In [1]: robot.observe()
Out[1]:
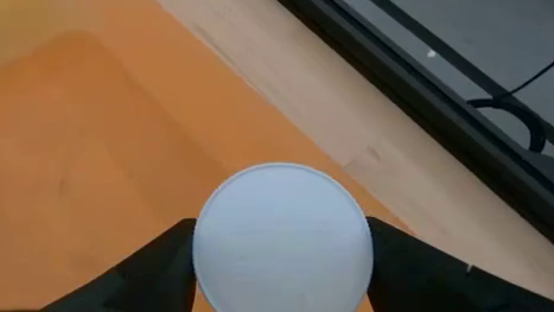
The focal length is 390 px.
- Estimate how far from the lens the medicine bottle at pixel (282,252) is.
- 9.4 centimetres.
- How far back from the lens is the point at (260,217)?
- 9.6 centimetres.
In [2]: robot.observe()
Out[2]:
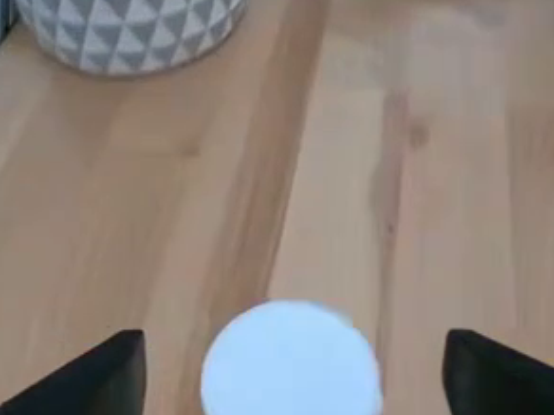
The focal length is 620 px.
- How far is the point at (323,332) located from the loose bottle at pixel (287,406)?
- 2.1 centimetres.
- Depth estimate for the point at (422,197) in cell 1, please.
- 22.1 centimetres.
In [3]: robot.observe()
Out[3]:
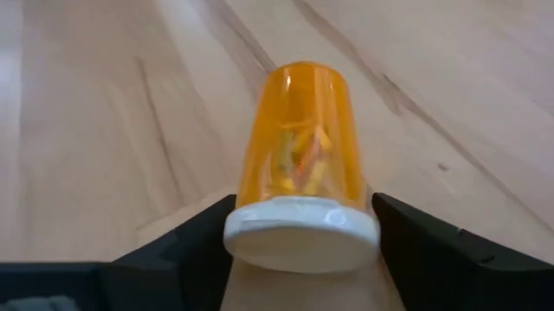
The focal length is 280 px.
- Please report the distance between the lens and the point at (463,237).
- 6.9 centimetres.
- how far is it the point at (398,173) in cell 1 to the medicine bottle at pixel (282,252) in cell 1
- 14.8 centimetres.
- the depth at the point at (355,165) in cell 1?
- 22.4 centimetres.
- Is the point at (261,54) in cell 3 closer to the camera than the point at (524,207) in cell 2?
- Yes.
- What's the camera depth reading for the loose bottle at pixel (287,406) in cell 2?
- 14.6 centimetres.
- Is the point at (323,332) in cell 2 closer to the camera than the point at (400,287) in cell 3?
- No.
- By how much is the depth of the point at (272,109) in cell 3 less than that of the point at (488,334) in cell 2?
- 12.9 centimetres.
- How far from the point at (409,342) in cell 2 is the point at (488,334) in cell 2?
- 2.9 centimetres.
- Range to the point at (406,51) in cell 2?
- 33.3 centimetres.
